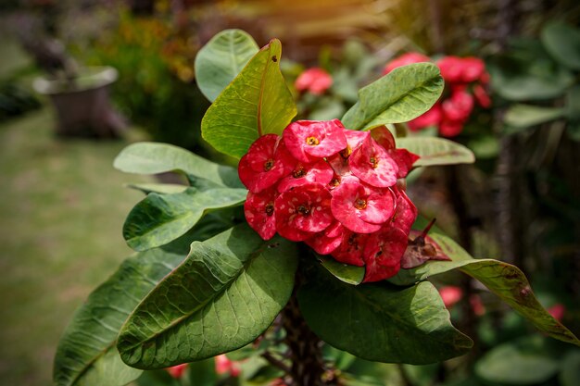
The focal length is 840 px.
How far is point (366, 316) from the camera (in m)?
0.59
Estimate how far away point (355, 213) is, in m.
0.57
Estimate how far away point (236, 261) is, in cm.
57.8
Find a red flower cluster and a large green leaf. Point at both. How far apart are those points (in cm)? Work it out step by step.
Red flower cluster: at (333, 193), depth ≈ 57.1 cm
Large green leaf: at (210, 300), depth ≈ 55.8 cm
Gap across the image ≈ 10.8 cm
Depth gap = 57.1 - 55.8 = 1.3 cm
Straight-line distance = √(gap across the image² + depth gap²) = √(10.8² + 1.3²) = 10.9 cm
